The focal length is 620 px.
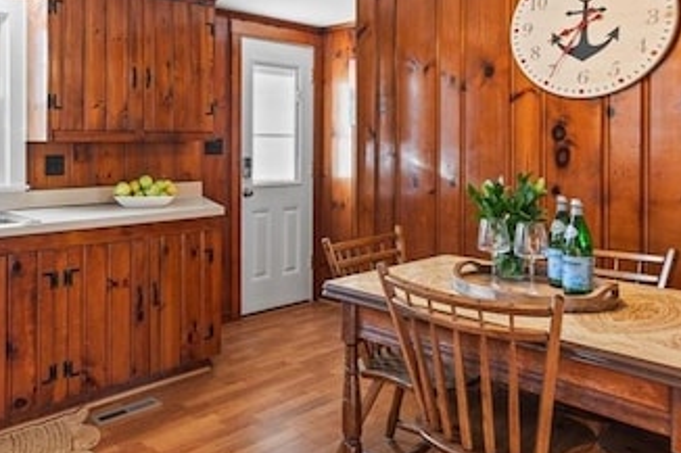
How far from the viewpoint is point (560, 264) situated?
223cm

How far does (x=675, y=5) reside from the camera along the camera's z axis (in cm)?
271

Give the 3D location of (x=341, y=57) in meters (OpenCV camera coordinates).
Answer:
(-0.01, -1.37, 4.93)

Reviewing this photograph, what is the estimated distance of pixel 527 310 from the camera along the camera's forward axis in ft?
5.36

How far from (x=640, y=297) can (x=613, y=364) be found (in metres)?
0.63

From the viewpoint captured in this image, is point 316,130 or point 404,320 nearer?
point 404,320

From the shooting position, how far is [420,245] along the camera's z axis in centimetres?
362

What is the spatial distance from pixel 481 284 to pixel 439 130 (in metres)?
1.42

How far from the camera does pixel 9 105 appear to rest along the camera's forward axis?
2934 mm

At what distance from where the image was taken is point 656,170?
287 cm

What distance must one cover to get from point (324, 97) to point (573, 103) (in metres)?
2.35

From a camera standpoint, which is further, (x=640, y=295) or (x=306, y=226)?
(x=306, y=226)

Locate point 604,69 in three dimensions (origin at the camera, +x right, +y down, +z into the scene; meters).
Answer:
(1.11, -0.70, 2.90)

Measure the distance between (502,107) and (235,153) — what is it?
1.93 metres

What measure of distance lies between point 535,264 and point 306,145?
2.78 metres

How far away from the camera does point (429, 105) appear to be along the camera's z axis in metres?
3.50

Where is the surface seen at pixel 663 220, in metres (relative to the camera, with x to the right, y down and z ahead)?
(1.28, -0.05, 2.88)

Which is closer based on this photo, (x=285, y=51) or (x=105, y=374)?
(x=105, y=374)

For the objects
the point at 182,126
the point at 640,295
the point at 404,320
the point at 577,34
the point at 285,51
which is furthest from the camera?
the point at 285,51

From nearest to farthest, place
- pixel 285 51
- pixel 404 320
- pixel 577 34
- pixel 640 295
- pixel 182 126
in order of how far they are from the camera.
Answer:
pixel 404 320 < pixel 640 295 < pixel 577 34 < pixel 182 126 < pixel 285 51

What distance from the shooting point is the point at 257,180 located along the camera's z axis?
465 centimetres

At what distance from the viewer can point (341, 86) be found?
496cm

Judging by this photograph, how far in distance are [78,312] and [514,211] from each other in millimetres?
1996
